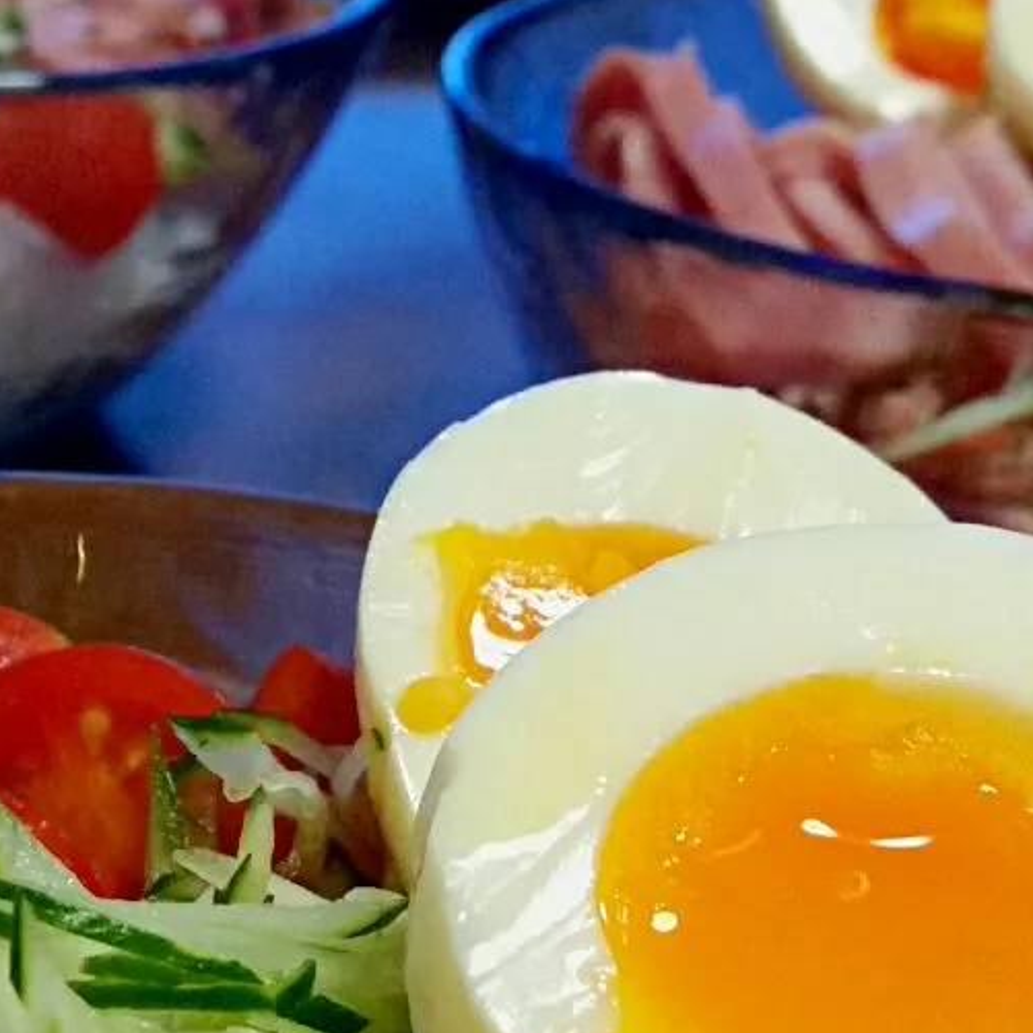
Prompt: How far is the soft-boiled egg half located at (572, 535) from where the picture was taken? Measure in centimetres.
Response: ~23.8 cm

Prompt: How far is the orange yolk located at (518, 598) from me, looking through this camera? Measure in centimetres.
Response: ~23.6 cm

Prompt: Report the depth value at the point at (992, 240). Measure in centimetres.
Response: ~30.9 cm

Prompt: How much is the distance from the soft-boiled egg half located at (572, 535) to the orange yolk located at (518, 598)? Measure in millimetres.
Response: ~7 mm

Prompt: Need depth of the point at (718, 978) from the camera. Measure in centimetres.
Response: ~19.8 cm

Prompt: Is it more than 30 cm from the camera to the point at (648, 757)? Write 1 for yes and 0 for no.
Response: 0

